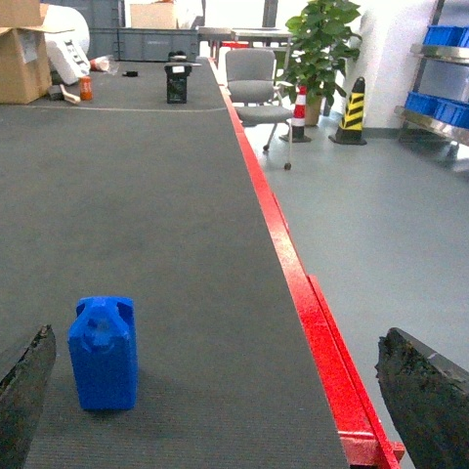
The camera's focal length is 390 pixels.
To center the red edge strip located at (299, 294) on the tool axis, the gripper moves 13.2 cm right and 22.0 cm down.
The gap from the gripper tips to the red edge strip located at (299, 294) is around 39.7 cm.
